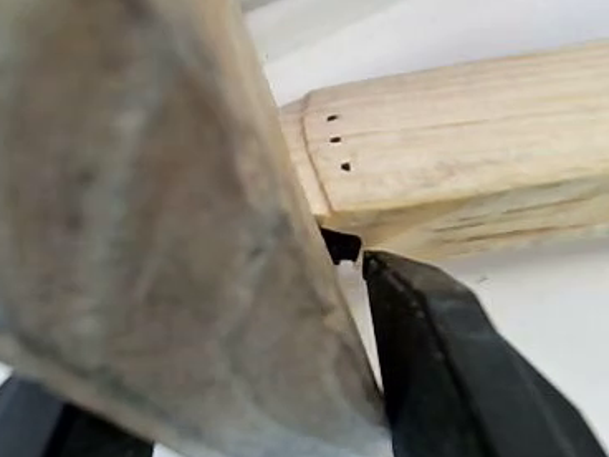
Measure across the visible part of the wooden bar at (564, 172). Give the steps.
Physical span ~ 4.3 cm
Opposite edges: (546, 53), (575, 238)
Span in pixels = sqrt((575 - 546)**2 + (238 - 53)**2) = 187 px
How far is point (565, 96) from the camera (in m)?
0.110
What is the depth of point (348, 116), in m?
0.115
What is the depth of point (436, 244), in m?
0.110
